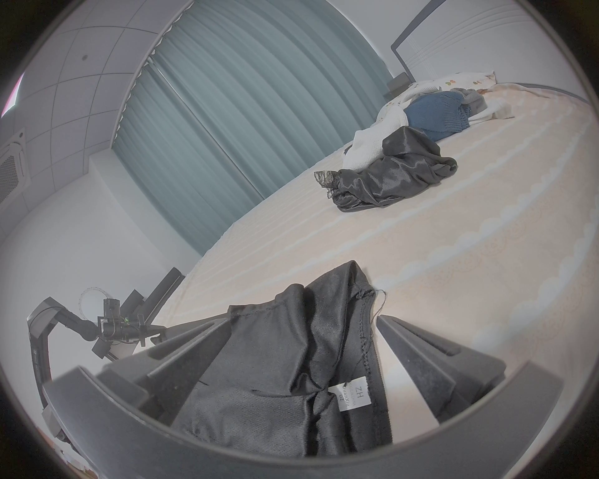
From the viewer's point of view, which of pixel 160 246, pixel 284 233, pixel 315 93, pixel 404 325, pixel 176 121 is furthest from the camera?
pixel 160 246

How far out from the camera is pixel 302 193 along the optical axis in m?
0.60

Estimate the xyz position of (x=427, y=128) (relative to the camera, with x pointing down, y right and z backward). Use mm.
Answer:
(-221, 255, -229)

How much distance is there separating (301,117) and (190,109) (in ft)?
3.89

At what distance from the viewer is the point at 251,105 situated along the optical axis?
1.16 metres

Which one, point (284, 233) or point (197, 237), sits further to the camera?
point (197, 237)

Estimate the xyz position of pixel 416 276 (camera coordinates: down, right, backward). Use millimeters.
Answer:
(31, 98, -116)

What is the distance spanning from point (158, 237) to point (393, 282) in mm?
2828

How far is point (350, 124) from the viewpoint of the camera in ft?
3.87

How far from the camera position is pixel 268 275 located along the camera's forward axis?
0.929ft

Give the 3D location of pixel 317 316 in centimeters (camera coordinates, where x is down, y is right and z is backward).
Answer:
(7.2, 1.7, -14.3)

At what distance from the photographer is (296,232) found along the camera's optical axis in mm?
348

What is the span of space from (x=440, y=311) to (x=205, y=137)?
198.5 cm

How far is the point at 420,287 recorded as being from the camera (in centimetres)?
10.7

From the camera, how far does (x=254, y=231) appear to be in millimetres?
638

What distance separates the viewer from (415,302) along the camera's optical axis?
0.335ft

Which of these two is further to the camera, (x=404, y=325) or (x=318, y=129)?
(x=318, y=129)

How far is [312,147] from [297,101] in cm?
42.9

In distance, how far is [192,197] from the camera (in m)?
1.79

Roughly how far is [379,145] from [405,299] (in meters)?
0.25

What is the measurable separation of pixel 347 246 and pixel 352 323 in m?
0.11

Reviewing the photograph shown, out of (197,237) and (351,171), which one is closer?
(351,171)

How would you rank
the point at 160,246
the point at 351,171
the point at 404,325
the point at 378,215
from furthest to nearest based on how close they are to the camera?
the point at 160,246 → the point at 351,171 → the point at 378,215 → the point at 404,325
